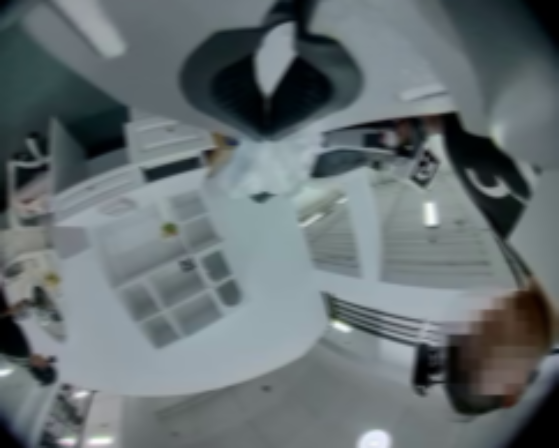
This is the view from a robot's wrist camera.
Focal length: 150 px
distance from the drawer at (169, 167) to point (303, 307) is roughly 253 centimeters
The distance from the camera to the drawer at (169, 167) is 94 centimeters.
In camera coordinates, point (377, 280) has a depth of 160 centimeters.
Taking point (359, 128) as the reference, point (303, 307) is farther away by 205 centimeters.
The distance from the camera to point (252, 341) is 164 centimeters.
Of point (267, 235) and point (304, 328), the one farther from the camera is point (304, 328).
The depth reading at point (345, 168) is 68 centimeters.
